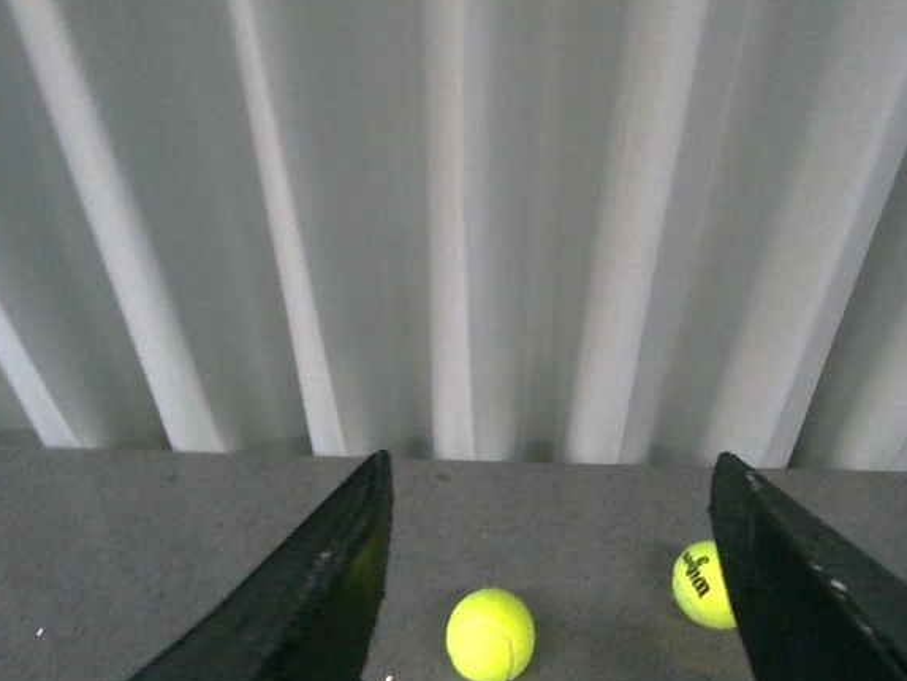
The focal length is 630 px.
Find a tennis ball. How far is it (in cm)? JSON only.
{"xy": [491, 627], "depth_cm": 45.5}
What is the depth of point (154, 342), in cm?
60.7
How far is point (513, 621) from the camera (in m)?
0.460
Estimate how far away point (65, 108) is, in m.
0.482
